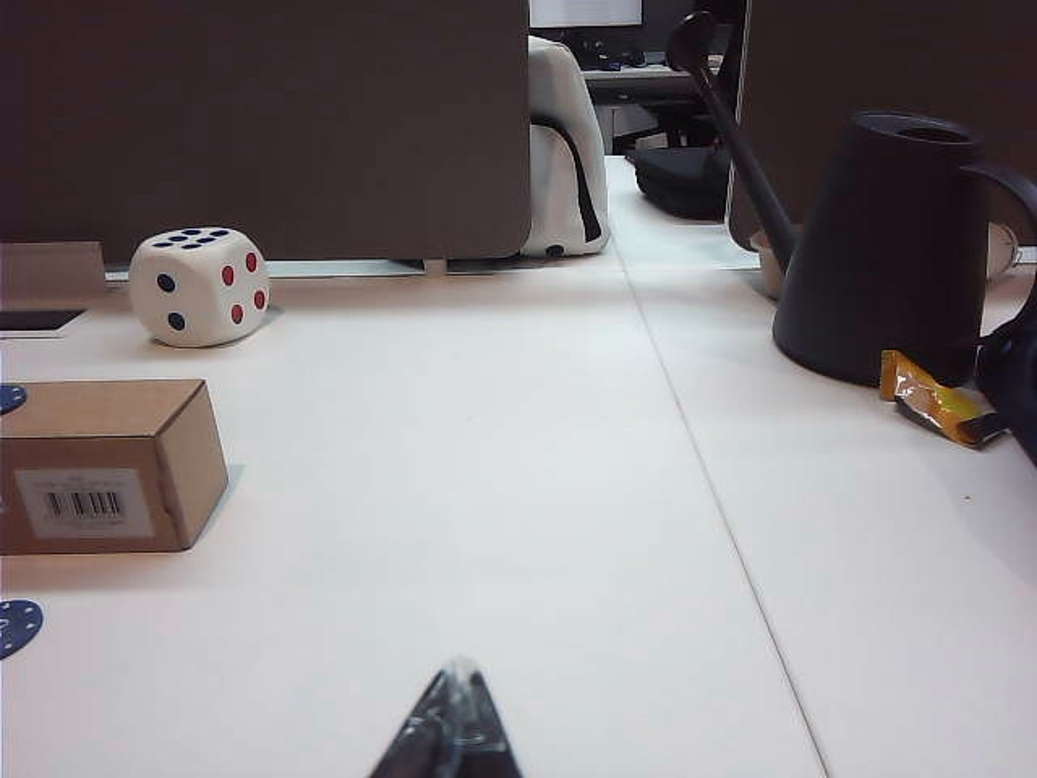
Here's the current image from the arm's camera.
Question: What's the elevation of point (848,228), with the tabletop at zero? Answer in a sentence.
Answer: Measured up from the tabletop, point (848,228) is at 10 cm.

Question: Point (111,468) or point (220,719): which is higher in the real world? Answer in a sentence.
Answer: The one that's higher is point (111,468).

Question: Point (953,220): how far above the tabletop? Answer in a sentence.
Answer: Relative to the tabletop, the height of point (953,220) is 12 cm.

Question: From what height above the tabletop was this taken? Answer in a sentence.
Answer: The camera is 24 cm above the tabletop.

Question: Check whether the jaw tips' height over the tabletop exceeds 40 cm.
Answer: No

